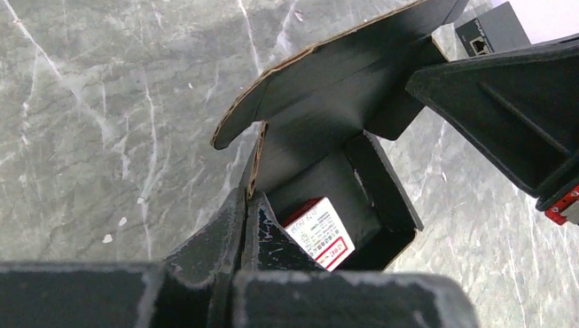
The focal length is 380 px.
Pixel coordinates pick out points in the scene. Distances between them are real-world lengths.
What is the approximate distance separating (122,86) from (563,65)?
0.674ft

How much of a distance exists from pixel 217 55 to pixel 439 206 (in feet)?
0.730

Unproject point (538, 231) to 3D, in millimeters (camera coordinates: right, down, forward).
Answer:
(263, 71, 420)

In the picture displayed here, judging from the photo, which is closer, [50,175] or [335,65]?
[335,65]

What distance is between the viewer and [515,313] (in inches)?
14.13

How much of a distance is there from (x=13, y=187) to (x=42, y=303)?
167 millimetres

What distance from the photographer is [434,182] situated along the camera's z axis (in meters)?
0.338

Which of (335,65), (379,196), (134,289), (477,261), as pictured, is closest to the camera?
(134,289)

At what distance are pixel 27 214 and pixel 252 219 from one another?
0.390 ft

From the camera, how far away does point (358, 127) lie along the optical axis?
233mm

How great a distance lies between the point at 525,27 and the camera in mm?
534

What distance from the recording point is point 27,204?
0.539 feet

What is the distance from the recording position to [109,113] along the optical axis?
19.4cm

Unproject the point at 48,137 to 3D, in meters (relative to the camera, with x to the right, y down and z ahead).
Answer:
(-0.115, -0.012, 0.175)

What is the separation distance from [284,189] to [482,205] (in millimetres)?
234

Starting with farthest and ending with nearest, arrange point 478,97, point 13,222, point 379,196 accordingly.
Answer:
point 379,196 > point 478,97 > point 13,222

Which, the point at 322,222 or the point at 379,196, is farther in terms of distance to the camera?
the point at 379,196

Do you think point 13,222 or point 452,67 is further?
point 452,67

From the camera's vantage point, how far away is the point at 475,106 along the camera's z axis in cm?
18.7

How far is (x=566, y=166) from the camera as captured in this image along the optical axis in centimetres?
16.1

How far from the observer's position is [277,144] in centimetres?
15.7

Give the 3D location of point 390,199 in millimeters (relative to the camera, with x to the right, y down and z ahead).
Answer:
(69, 24, 267)

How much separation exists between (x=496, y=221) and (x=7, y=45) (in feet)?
1.339
